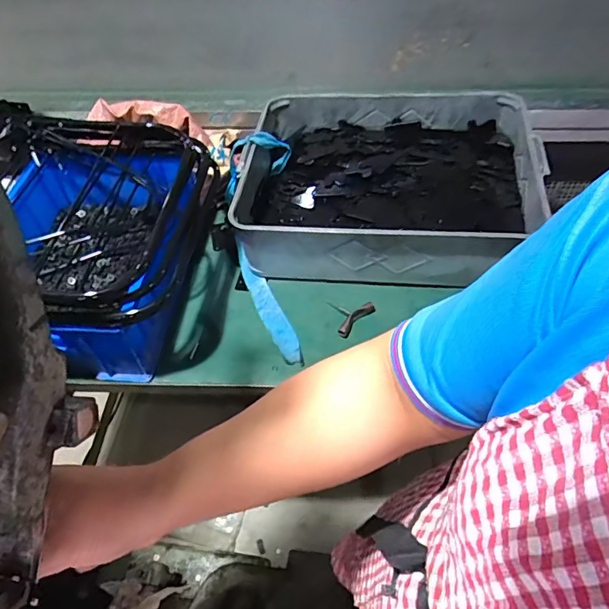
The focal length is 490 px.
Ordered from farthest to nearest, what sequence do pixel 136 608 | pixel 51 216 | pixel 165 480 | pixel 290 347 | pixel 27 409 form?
pixel 51 216, pixel 290 347, pixel 136 608, pixel 165 480, pixel 27 409

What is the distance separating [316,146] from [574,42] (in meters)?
0.737

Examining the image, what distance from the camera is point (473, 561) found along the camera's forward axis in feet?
0.885

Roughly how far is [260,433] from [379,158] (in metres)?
0.697

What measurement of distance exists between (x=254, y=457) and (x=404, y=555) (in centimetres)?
15.7

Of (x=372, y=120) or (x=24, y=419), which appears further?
(x=372, y=120)

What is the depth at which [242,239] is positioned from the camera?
2.616ft

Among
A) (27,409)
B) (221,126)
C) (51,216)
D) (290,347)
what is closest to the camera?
(27,409)

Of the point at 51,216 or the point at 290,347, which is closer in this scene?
the point at 290,347

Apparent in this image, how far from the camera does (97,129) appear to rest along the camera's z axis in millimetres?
819

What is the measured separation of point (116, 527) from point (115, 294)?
36.1cm

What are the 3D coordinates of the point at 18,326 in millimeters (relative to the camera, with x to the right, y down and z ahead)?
(-131, 10, 223)

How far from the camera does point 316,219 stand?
0.868 m

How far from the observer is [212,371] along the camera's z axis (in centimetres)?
73.8

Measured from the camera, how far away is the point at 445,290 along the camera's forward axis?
2.649 ft

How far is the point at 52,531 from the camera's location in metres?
0.295

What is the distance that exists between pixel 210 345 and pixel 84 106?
620 mm

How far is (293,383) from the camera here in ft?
1.241

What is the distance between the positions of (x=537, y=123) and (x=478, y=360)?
806mm

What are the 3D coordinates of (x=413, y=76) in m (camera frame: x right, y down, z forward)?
(0.241, -0.508, 1.082)

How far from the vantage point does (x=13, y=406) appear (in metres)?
0.230

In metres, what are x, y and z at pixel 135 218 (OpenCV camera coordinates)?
(-0.316, -0.161, 0.910)
